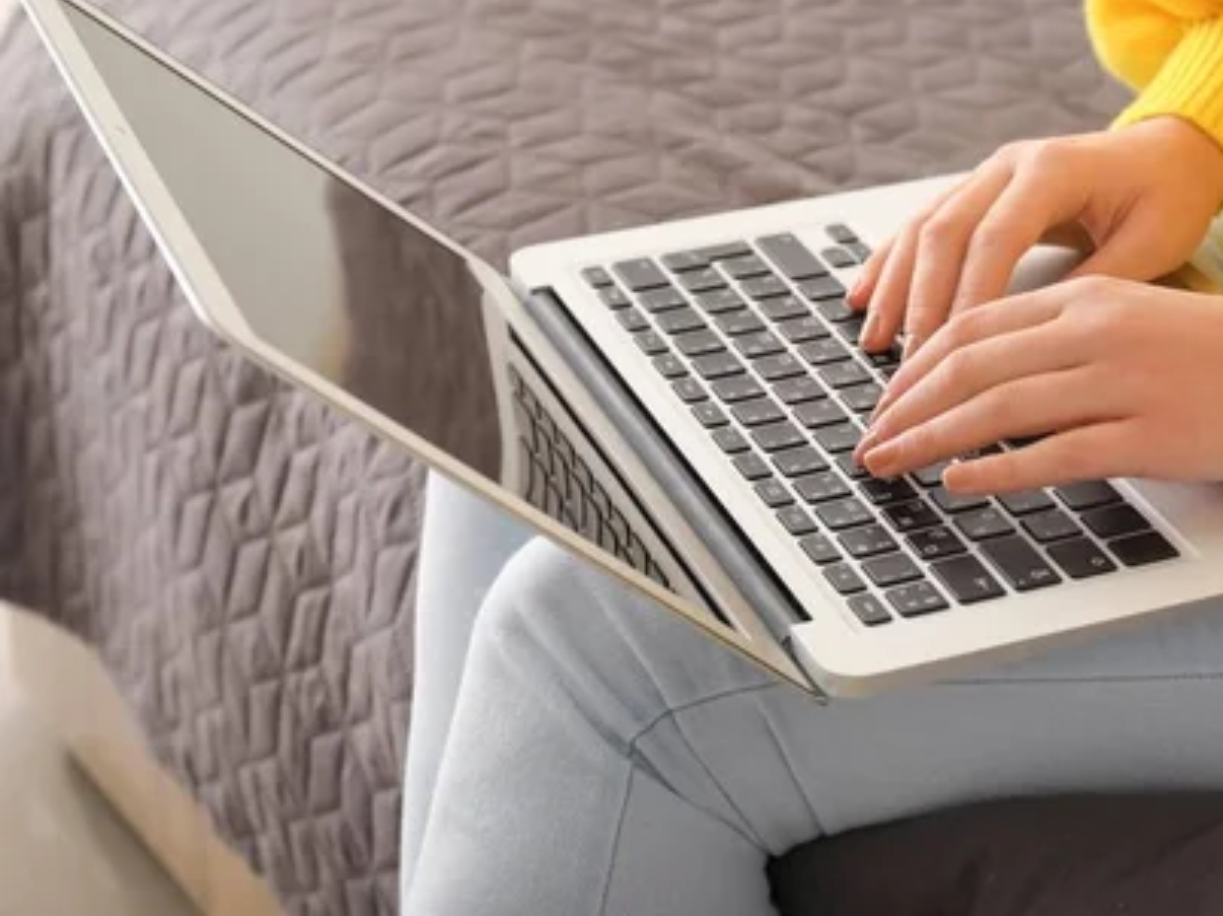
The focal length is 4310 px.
How far back from the lens is the laptop hinge at [667, 470]?
A. 4.39 m B. 2.48 m C. 1.40 m
Answer: C. 1.40 m
Distance from camera: which is greater, the point at [1200, 680] or the point at [144, 664]?
A. the point at [1200, 680] B. the point at [144, 664]
Answer: B. the point at [144, 664]
Of the two, the laptop screen at [317, 257] and the point at [77, 232], which is closest to the camera?
A. the laptop screen at [317, 257] B. the point at [77, 232]
Answer: A. the laptop screen at [317, 257]
Tell me how far into the scene the laptop keyboard at [816, 415] sits, measured from the camera.
A. 1.42 m B. 0.20 m C. 0.73 m D. 0.38 m
Answer: A. 1.42 m
